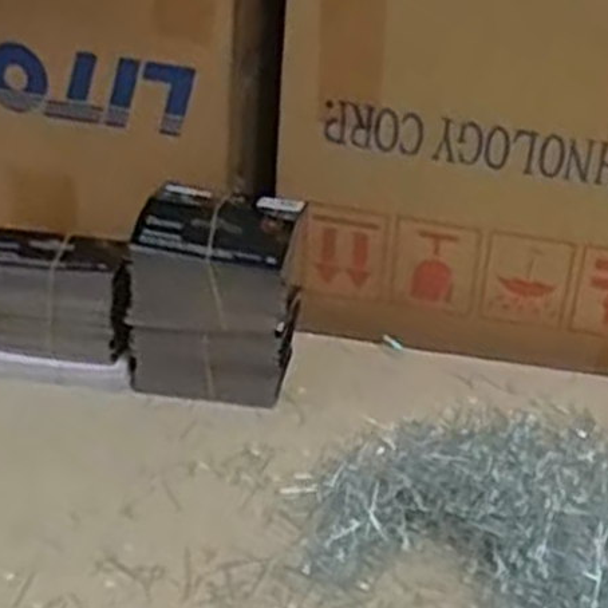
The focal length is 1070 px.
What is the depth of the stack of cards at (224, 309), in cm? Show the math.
Endpoints: (213, 192), (214, 402)
Real span ≈ 14.1 cm
Apparent span = √((214 − 213)² + (402 − 192)²) = 210 px
Distance from the camera = focal length × real span / apparent span = 1070 × 14.1 / 210 = 71.8 cm
